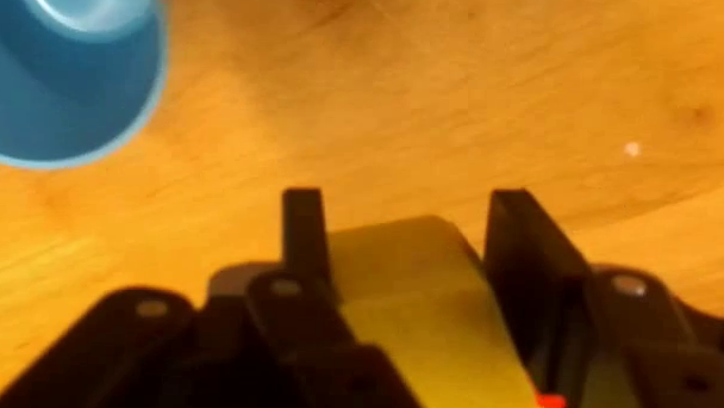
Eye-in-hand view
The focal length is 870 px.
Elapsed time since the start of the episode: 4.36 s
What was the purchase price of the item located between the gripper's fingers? Cannot be determined from the photo
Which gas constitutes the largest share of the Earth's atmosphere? Nitrogen
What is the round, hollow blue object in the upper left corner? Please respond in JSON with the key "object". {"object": "cup"}
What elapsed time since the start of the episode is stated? 4.36 s
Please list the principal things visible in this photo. Blue cup, yellow block, black gripper, wooden surface
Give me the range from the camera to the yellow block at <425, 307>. Approximately 14.3 cm.
